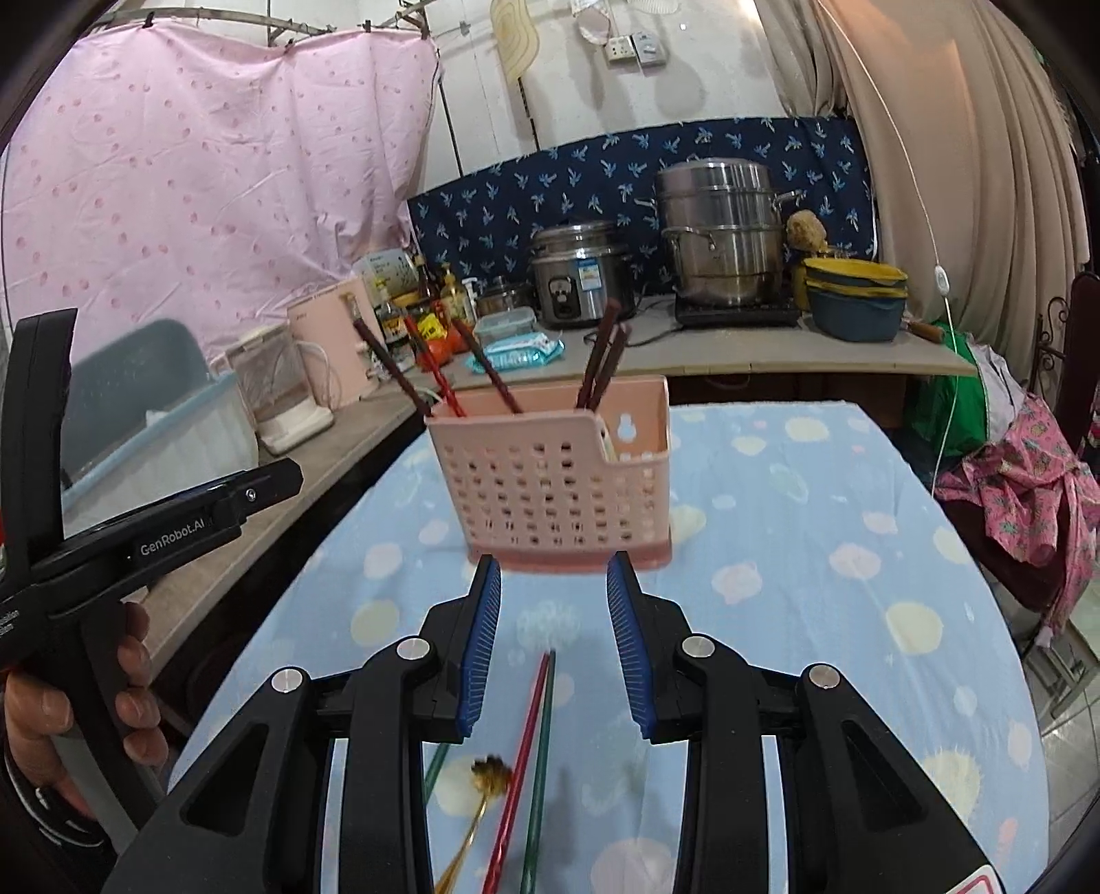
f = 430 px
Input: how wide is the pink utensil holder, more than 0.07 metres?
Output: Yes.
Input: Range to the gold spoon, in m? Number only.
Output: 0.200
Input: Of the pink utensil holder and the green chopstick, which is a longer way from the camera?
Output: pink utensil holder
